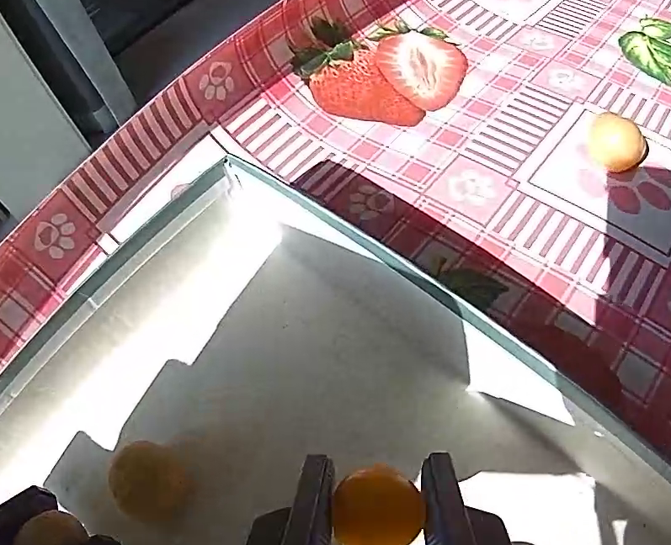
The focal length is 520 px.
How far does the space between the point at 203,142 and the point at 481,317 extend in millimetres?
147

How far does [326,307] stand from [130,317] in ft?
0.247

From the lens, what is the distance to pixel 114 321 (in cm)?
18.1

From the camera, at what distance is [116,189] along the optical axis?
198mm

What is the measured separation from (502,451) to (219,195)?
0.130 metres

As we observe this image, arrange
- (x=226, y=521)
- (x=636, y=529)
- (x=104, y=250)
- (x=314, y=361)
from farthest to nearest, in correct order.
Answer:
1. (x=104, y=250)
2. (x=314, y=361)
3. (x=226, y=521)
4. (x=636, y=529)

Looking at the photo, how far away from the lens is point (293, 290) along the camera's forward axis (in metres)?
0.182

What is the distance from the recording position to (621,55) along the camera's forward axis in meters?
0.235

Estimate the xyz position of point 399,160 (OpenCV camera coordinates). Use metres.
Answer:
(0.026, -0.048, 0.216)

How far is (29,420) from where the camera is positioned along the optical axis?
16.9 cm

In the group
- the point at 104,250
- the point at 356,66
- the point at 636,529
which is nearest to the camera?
the point at 636,529

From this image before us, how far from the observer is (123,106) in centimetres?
124.1

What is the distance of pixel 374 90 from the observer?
240mm

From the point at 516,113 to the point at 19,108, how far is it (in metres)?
1.222

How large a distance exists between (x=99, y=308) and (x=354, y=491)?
118 millimetres

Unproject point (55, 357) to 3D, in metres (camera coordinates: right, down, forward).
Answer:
(-0.102, 0.028, 0.168)

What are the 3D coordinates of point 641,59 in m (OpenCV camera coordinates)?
(0.163, -0.124, 0.233)

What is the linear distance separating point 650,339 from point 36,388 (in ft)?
0.716

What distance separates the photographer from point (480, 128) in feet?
0.717

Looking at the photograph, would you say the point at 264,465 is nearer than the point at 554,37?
Yes

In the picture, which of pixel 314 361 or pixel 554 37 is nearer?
pixel 314 361

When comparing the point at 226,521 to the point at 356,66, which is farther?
the point at 356,66

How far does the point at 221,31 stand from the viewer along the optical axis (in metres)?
1.474
